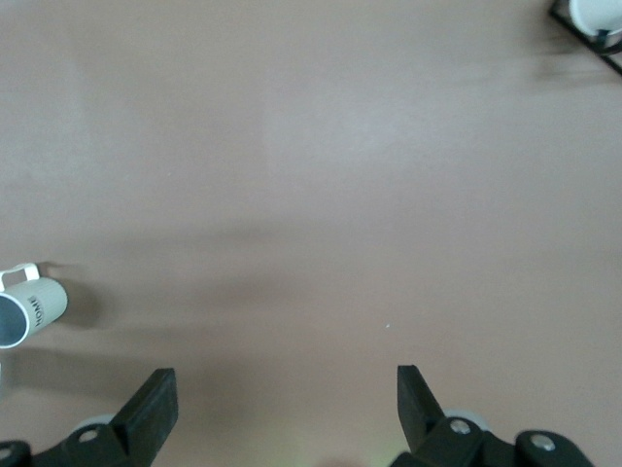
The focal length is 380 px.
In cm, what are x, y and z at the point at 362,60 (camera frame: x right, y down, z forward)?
(7.6, -26.6, 57.1)

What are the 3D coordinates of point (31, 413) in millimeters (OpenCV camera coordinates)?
(-503, 317, 665)

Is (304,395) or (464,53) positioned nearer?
(464,53)

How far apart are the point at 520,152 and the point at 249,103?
436 millimetres

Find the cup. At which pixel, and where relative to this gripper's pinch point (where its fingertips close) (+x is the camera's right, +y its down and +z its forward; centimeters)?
(29,306), offset (-40.1, 4.4, 37.6)

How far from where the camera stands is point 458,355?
65.4 cm

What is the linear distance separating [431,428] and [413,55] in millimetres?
577

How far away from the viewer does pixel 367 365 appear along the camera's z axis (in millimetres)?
656

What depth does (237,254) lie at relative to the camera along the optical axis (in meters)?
0.621

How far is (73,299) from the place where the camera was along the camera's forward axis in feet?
2.071

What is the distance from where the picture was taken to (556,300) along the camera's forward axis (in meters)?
0.639

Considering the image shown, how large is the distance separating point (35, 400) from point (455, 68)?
2.961ft

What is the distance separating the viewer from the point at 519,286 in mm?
634

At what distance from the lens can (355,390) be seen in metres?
0.664

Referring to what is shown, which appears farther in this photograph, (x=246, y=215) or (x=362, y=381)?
(x=362, y=381)

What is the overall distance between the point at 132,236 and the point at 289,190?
26.8 centimetres

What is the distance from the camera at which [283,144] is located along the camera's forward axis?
23.28 inches
